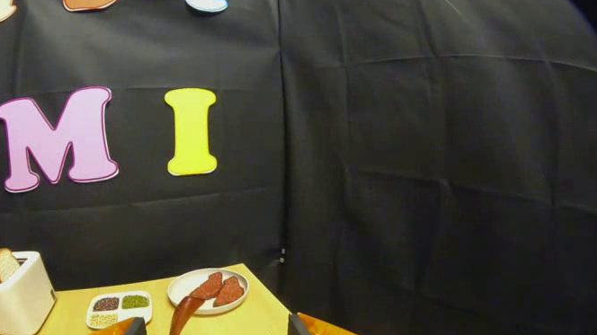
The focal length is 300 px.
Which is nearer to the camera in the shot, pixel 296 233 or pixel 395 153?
pixel 395 153

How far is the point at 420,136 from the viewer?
0.727 meters

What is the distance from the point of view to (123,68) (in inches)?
27.85

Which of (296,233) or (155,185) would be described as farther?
(296,233)

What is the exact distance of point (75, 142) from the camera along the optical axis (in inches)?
24.36

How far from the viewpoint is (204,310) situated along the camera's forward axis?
1.682 feet

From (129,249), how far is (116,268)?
8.6 centimetres

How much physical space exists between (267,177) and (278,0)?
0.879m

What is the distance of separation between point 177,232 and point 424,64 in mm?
936

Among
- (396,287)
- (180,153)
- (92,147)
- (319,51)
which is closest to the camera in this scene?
(92,147)

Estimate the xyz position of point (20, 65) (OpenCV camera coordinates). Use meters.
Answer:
(-0.753, -0.384, 0.484)

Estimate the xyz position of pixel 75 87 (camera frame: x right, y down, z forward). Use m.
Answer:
(-0.607, -0.287, 0.613)

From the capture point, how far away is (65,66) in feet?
1.917

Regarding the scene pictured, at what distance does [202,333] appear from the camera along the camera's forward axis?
45.0cm

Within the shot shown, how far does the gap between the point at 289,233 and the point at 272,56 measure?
0.779 meters

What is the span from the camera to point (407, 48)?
2.390 ft

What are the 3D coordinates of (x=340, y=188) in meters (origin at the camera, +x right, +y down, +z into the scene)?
(0.135, 0.071, 0.913)

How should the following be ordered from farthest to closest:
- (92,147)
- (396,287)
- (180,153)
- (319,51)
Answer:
(319,51), (180,153), (396,287), (92,147)

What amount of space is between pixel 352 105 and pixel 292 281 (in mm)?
750

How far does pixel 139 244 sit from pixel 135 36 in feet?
2.507

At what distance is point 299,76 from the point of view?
102.3 centimetres

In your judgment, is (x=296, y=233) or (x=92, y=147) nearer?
(x=92, y=147)

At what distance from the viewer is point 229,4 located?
95.1 cm
